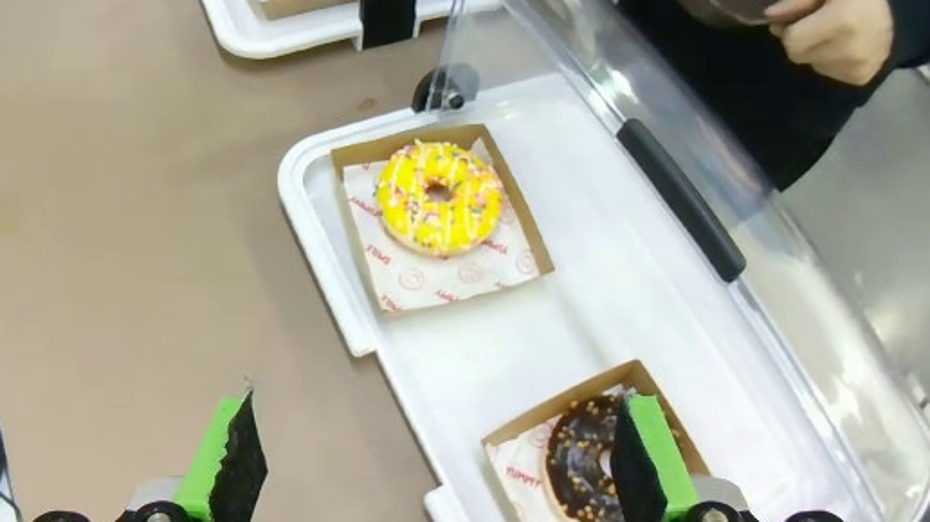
Viewed upside down, would the yellow donut at pixel [440, 197] look higher in the photo than the dark chocolate donut at pixel [584, 431]?
no
Between the yellow donut at pixel [440, 197] and the dark chocolate donut at pixel [584, 431], which has the smaller pixel column number, counting from the image's left edge: the dark chocolate donut at pixel [584, 431] or the yellow donut at pixel [440, 197]?
the yellow donut
Suppose the dark chocolate donut at pixel [584, 431] slid a tiny bit left within the picture. Would its on-screen distance from the yellow donut at pixel [440, 197] grow?
no
Which of the yellow donut at pixel [440, 197] or the dark chocolate donut at pixel [584, 431] has the larger y coordinate if y increases downward in the image?
the dark chocolate donut
